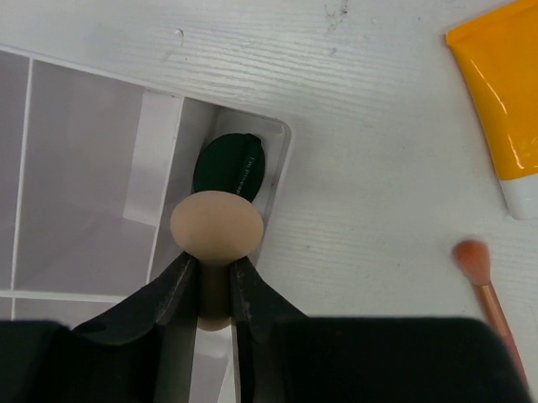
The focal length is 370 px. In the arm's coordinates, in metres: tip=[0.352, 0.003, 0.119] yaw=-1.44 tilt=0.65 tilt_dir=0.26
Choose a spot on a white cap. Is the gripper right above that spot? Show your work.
White cap: pixel (520, 191)
Going straight down, the gripper lands at: (215, 256)
Offset right in the image ≈ 0.160 m
Offset up in the image ≈ 0.015 m
Image right, in the arm's axes = (cos(yaw), sin(yaw)) = (cos(-1.44), sin(-1.44)) = (0.130, -0.991)
Image up, in the arm's axes = (-sin(yaw), cos(yaw)) = (0.991, 0.130)
Move = offset right × image right + offset up × image up = 0.160 × (0.130, -0.991) + 0.015 × (0.991, 0.130) = (0.036, -0.157) m
New position = tip + move = (0.352, 0.003) + (0.036, -0.157) = (0.388, -0.154) m
Length of the move = √(0.036² + (-0.157)²) = 0.161 m
Lined up (within 0.02 m)? 0.161 ≥ 0.02, so no
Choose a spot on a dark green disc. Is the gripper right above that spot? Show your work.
Dark green disc: pixel (229, 166)
Going straight down, the gripper lands at: (215, 256)
Offset right in the image ≈ -0.001 m
Offset up in the image ≈ 0.029 m
Image right, in the arm's axes = (cos(yaw), sin(yaw)) = (cos(-1.44), sin(-1.44)) = (0.130, -0.991)
Image up, in the arm's axes = (-sin(yaw), cos(yaw)) = (0.991, 0.130)
Move = offset right × image right + offset up × image up = -0.001 × (0.130, -0.991) + 0.029 × (0.991, 0.130) = (0.029, 0.005) m
New position = tip + move = (0.352, 0.003) + (0.029, 0.005) = (0.381, 0.008) m
Length of the move = √(0.029² + 0.005²) = 0.029 m
Lined up (within 0.02 m)? 0.029 ≥ 0.02, so no
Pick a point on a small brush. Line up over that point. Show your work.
Small brush: pixel (471, 253)
Going straight down, the gripper lands at: (215, 256)
Offset right in the image ≈ 0.147 m
Offset up in the image ≈ -0.026 m
Image right, in the arm's axes = (cos(yaw), sin(yaw)) = (cos(-1.44), sin(-1.44)) = (0.130, -0.991)
Image up, in the arm's axes = (-sin(yaw), cos(yaw)) = (0.991, 0.130)
Move = offset right × image right + offset up × image up = 0.147 × (0.130, -0.991) + (-0.026) × (0.991, 0.130) = (-0.007, -0.149) m
New position = tip + move = (0.352, 0.003) + (-0.007, -0.149) = (0.345, -0.146) m
Length of the move = √((-0.007)² + (-0.149)²) = 0.149 m
Lined up before moving (within 0.02 m)? 0.149 ≥ 0.02, so no
